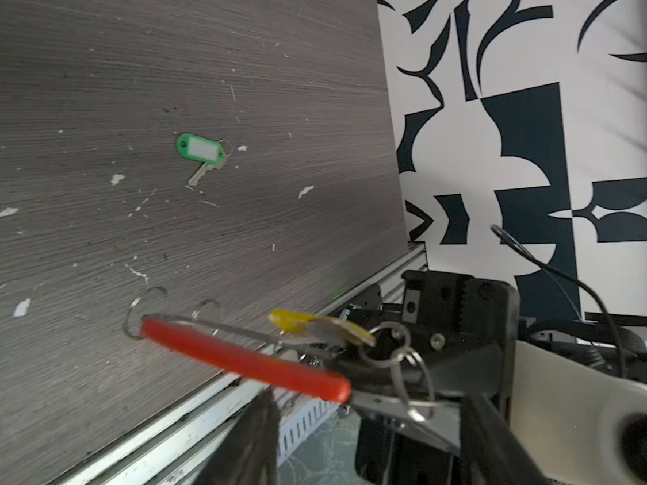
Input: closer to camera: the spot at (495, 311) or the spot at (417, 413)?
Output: the spot at (417, 413)
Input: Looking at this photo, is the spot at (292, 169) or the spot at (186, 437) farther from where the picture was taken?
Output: the spot at (292, 169)
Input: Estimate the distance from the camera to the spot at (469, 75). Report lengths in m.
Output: 0.678 m
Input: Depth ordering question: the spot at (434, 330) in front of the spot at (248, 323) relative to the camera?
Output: yes
